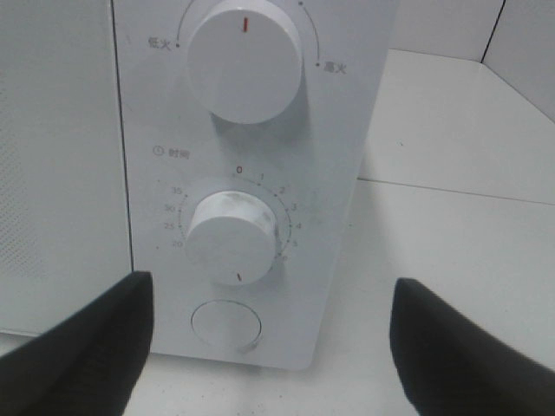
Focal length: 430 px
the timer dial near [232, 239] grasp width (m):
0.035
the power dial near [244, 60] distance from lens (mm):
137
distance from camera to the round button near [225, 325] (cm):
22.0
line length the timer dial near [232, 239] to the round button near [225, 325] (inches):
2.7
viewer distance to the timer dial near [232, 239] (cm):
17.1
